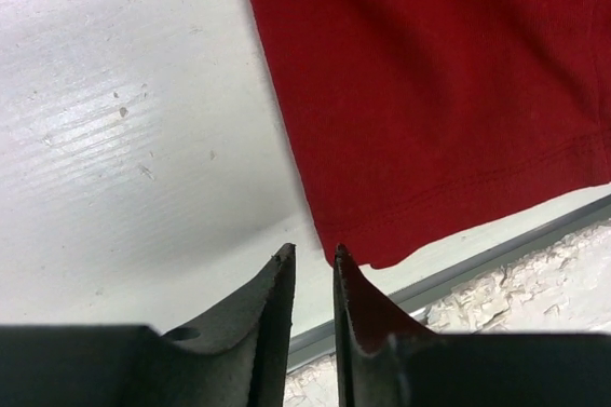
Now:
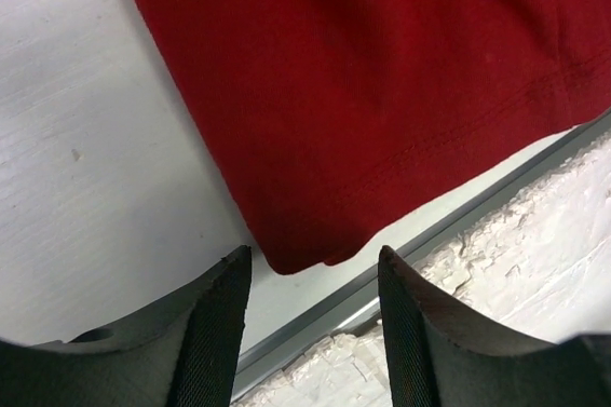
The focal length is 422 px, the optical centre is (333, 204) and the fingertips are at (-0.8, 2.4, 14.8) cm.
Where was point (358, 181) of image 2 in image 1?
[409, 202]
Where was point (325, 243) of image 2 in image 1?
[374, 249]
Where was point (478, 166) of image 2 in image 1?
[517, 205]
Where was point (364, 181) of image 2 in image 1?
[413, 203]
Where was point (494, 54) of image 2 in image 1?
[539, 112]
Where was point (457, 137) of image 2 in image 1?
[499, 177]
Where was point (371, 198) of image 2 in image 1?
[418, 217]
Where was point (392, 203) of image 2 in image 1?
[435, 224]
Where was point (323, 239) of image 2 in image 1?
[373, 245]
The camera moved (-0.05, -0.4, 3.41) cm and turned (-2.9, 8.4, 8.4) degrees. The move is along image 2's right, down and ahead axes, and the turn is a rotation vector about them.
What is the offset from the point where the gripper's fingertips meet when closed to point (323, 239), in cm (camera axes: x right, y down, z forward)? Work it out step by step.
In image 1: (373, 245)
Lens distortion: too large to triangulate
Depth by eye ≈ 14.8 cm
Right of the camera = (x - centre x) × depth / focal length = (323 - 333) × 14.8 / 422 = -0.4 cm
Down from the camera = (y - centre y) × depth / focal length = (239 - 204) × 14.8 / 422 = 1.2 cm
Offset = (right, down, depth) - fingertips = (-0.4, 1.2, 14.8) - (-0.8, 2.4, 14.8) = (0.4, -1.2, 0.0) cm
Between the fingers? maybe
